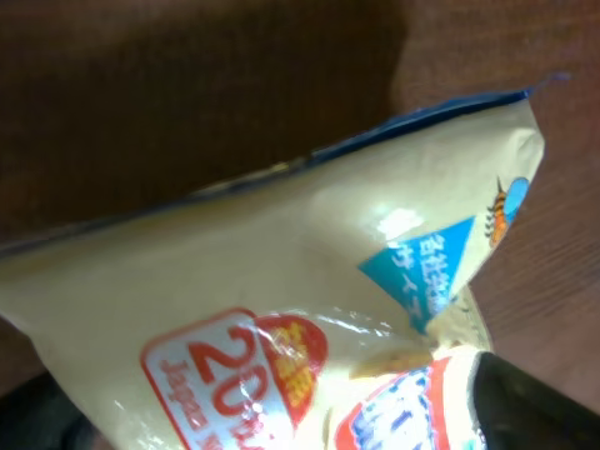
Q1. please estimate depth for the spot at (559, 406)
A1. 6.9 cm.

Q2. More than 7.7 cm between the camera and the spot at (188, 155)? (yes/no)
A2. Yes.

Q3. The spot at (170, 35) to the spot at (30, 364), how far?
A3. 8.5 cm.

